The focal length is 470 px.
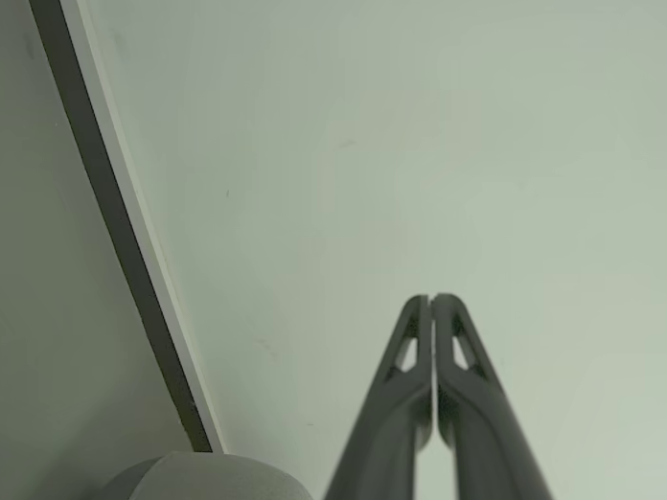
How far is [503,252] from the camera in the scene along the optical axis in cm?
66.9

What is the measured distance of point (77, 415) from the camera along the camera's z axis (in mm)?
728

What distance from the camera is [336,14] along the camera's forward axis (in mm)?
569

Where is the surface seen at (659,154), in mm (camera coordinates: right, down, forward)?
(430, -129, 553)

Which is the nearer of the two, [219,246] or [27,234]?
[27,234]

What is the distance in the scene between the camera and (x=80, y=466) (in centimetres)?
72.7

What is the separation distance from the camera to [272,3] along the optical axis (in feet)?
1.900

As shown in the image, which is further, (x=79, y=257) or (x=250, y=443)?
(x=250, y=443)

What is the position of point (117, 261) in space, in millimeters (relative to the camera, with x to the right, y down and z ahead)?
(-338, 19, 809)

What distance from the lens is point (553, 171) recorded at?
59.8 cm

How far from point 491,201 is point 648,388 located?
1.545 feet

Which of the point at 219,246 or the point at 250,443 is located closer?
the point at 219,246

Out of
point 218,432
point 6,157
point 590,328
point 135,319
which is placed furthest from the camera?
point 218,432

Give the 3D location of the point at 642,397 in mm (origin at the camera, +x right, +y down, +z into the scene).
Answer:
(555, 268, 742)

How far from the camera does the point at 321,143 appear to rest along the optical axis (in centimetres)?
65.0

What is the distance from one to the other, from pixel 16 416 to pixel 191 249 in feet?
1.007

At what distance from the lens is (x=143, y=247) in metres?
0.778

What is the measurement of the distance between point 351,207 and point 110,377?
47.3 cm

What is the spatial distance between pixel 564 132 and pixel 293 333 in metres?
0.537

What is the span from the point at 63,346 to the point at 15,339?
8.0 cm

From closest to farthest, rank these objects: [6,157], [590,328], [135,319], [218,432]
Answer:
[6,157] → [590,328] → [135,319] → [218,432]

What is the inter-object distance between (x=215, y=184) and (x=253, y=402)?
0.446 metres

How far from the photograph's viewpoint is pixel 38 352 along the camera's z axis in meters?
0.665
